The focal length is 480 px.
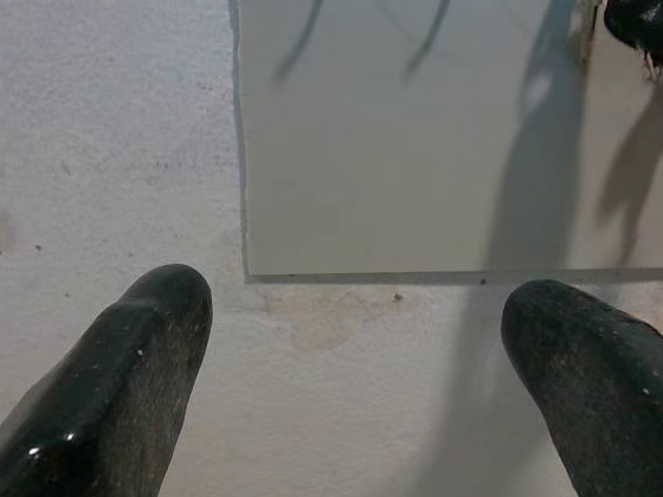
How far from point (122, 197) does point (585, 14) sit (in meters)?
0.26

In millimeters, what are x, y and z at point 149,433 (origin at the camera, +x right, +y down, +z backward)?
(-27, 28, -72)

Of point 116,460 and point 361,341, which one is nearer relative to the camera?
point 116,460

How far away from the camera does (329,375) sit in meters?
0.32

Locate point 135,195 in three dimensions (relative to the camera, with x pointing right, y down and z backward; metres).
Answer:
(-0.110, -0.029, -0.269)

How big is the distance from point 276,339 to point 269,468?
10.6cm

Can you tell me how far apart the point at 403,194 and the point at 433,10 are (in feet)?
0.31

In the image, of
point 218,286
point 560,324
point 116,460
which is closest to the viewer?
point 116,460

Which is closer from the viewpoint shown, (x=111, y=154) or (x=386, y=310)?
(x=111, y=154)

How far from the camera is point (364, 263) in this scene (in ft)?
0.94

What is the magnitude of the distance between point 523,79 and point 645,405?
0.23 meters

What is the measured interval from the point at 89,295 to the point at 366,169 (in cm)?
18.2

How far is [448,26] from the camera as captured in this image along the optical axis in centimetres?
24.6

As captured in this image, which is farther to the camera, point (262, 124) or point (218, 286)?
point (218, 286)

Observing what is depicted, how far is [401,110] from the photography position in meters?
0.26

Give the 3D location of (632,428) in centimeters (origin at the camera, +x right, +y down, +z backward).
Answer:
(4.0, 2.4, -6.5)

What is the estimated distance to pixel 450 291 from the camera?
0.30m

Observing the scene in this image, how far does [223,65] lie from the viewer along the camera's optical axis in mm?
249

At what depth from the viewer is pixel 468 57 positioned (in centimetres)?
25.1

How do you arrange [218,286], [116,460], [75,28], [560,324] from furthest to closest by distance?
[218,286] > [75,28] > [560,324] > [116,460]

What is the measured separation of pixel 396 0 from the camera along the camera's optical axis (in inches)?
9.50

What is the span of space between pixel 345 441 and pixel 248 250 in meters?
0.15

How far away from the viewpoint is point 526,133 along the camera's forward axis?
26.5 cm
